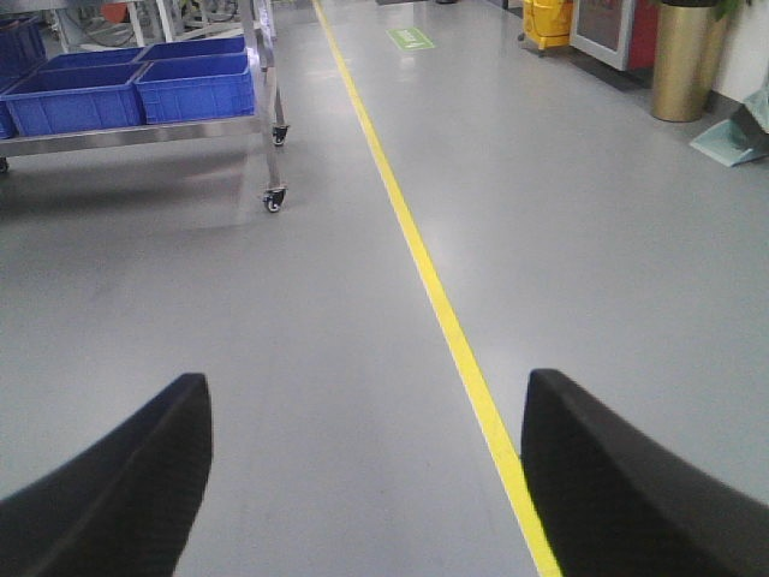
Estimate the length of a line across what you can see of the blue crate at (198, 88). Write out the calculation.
True span ≈ 40.9 cm
Edges: (140, 94), (252, 83)
Span in pixels = √((252 − 140)² + (94 − 83)²) = 113 px
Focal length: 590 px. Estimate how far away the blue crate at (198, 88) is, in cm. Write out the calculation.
Depth = focal length × true span / span in pixels = 590 × 40.9 / 113 = 213.5 cm
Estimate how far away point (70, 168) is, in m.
2.932
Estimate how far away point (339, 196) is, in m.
2.488
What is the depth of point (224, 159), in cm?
291.3
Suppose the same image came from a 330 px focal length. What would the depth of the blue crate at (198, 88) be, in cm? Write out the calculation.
Depth = focal length × true span / span in pixels = 330 × 40.9 / 113 = 119.4 cm
